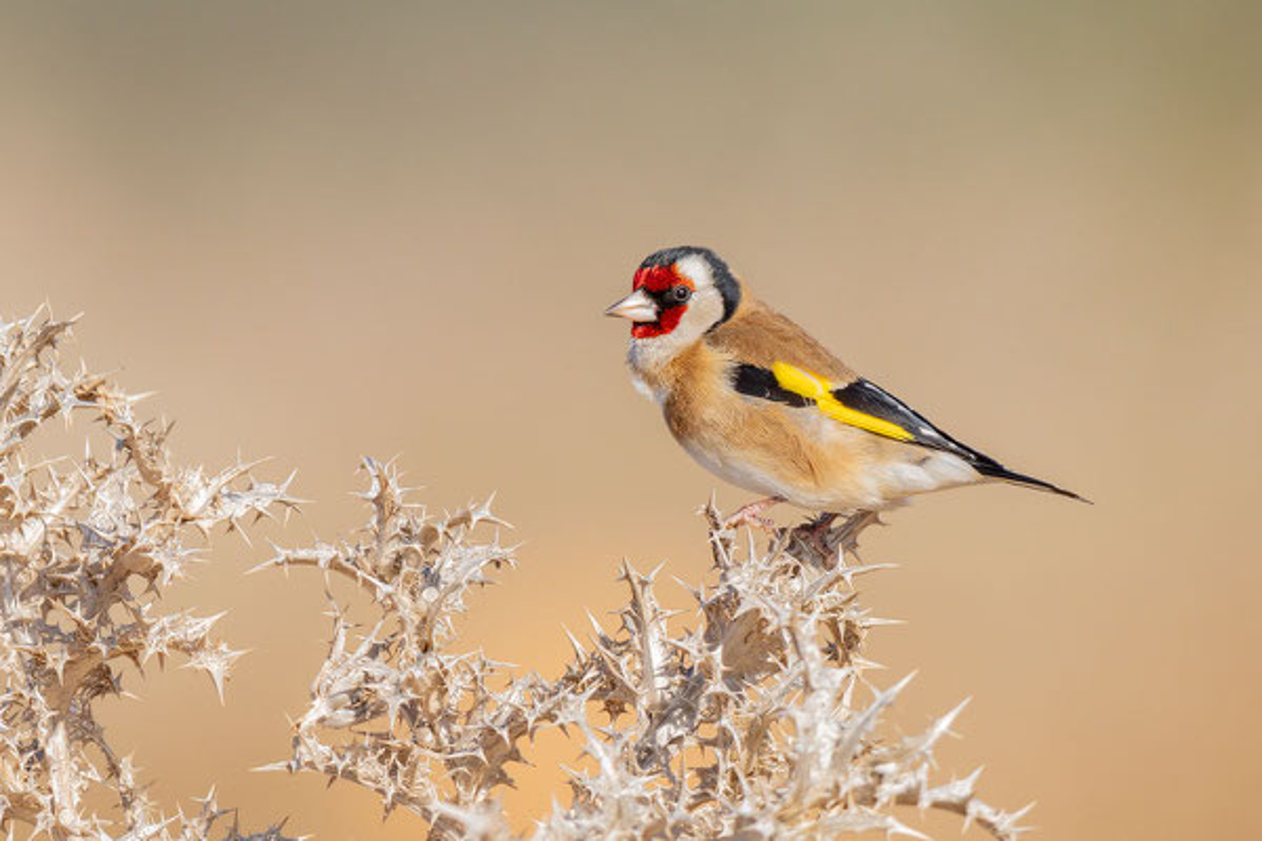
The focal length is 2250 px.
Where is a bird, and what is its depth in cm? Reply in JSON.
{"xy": [779, 402], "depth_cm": 53.5}
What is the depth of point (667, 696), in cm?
39.4
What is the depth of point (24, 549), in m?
0.390
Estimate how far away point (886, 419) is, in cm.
53.8
